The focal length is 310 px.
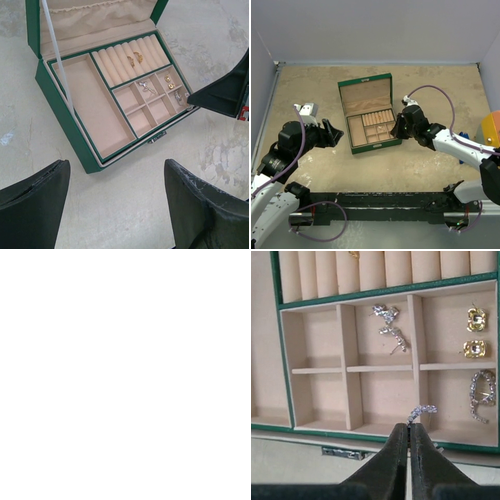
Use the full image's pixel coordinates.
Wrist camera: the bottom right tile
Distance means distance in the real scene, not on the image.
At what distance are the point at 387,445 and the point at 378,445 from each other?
3.08 inches

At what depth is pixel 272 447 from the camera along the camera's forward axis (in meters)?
0.335

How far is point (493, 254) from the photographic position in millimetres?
145

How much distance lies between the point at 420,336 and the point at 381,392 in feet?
0.156

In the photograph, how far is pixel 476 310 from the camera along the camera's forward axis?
0.162 meters

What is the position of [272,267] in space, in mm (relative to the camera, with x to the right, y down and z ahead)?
(-66, -70, 217)

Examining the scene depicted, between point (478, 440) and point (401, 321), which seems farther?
point (401, 321)

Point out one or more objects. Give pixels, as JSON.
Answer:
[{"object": "silvery hoop", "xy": [481, 395]}]

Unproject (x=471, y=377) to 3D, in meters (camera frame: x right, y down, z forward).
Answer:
(0.053, 0.001, 0.167)

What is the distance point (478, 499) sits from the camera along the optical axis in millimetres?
31

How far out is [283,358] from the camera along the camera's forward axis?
0.222 meters

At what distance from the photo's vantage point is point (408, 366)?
6.96 inches

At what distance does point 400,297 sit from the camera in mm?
179

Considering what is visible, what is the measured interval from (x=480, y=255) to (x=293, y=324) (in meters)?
0.131

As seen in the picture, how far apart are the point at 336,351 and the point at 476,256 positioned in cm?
11.0

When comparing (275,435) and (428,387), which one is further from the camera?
(275,435)

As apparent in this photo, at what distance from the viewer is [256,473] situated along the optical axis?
1.163ft
